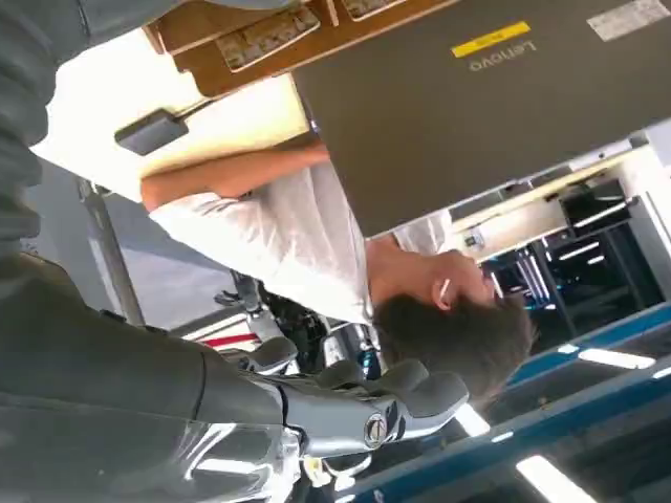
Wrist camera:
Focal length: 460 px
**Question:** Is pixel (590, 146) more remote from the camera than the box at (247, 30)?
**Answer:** yes

